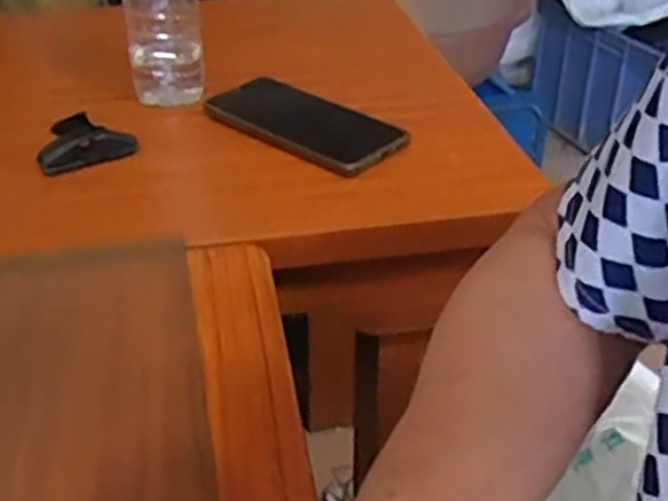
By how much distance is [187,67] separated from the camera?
0.68 meters

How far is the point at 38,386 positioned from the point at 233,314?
0.356 feet

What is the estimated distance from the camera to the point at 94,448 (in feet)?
1.27

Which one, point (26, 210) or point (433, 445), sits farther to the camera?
point (26, 210)

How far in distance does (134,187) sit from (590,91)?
148.8cm

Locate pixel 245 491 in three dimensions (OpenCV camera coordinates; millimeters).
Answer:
(-39, 106, 370)

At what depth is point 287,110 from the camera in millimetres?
706

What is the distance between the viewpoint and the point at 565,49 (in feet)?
6.38

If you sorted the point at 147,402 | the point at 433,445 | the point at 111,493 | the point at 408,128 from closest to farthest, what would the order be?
the point at 433,445 < the point at 111,493 < the point at 147,402 < the point at 408,128

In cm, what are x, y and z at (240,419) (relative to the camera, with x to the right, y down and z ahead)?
(-4.6, 8.1, 40.1)

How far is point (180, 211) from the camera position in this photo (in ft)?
1.82

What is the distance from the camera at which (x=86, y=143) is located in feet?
1.98

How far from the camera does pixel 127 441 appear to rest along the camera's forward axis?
15.42 inches

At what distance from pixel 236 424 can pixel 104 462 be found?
63 millimetres

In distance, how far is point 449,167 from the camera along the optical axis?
0.62m

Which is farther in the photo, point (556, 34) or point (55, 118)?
point (556, 34)

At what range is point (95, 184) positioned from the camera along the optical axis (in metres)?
0.59

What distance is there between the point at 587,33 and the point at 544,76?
137 millimetres

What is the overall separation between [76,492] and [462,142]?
16.00 inches

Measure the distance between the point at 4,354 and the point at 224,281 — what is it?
12.7 cm

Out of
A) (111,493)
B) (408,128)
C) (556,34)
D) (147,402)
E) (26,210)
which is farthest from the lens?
(556,34)

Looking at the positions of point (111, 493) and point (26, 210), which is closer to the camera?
point (111, 493)

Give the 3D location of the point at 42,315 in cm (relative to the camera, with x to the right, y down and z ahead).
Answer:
(-16.4, 3.7, 45.7)
